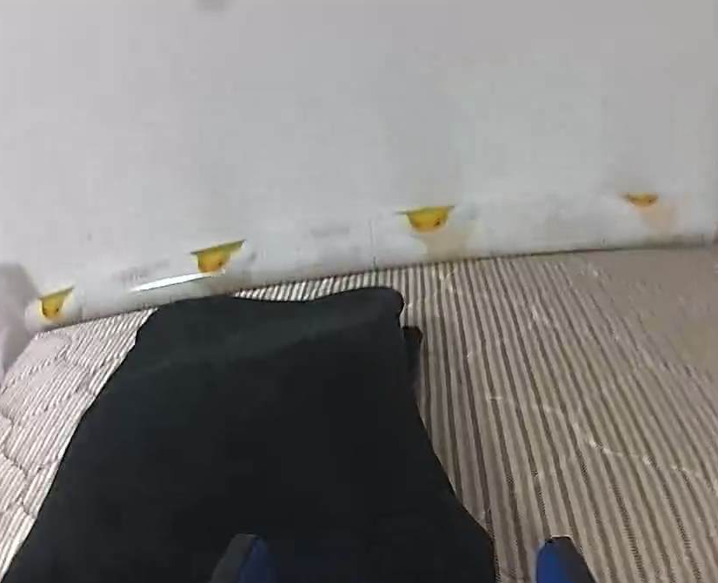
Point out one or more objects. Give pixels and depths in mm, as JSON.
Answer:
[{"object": "dark navy garment", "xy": [262, 478], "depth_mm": 255}, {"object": "striped mattress", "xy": [697, 443], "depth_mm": 290}]

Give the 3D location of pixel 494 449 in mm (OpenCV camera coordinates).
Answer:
(87, 100, 327)

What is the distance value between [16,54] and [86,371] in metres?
0.423

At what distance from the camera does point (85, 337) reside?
0.605m

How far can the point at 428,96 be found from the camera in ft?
1.826

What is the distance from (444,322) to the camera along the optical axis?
470 millimetres

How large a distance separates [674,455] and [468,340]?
0.644 ft

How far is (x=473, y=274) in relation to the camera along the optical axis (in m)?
0.538

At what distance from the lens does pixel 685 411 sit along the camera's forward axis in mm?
318

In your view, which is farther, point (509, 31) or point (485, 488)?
point (509, 31)

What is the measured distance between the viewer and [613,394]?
348 millimetres

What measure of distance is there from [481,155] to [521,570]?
0.450 m

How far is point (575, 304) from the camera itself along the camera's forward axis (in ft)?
1.501

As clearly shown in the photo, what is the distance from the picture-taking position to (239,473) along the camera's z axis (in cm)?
26.0

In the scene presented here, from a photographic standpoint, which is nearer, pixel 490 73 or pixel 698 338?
pixel 698 338

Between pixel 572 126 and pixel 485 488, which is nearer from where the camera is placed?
pixel 485 488

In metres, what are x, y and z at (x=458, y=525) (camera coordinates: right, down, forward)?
(0.042, 0.098, 0.211)

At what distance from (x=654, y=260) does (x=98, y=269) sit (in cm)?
67.6
